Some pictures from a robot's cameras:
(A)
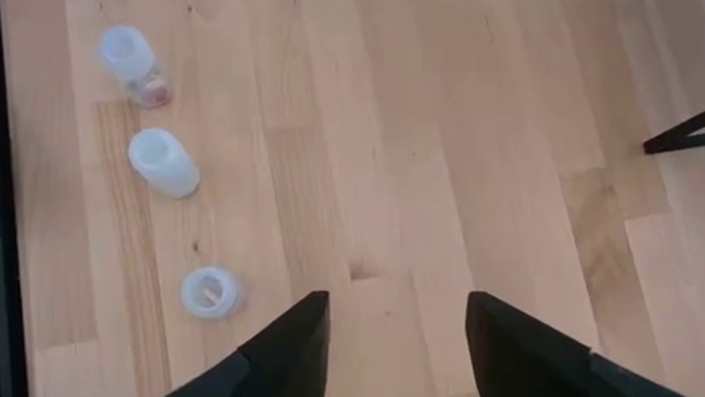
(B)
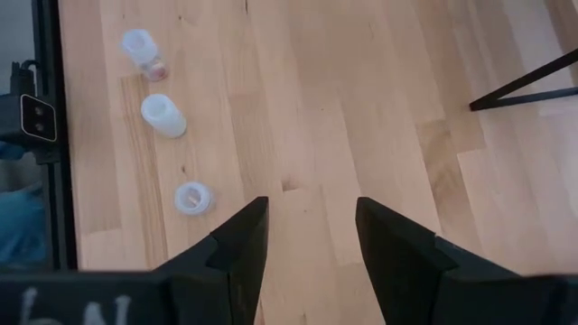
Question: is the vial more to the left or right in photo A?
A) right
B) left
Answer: B) left

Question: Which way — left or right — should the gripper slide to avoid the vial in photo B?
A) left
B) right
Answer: B) right

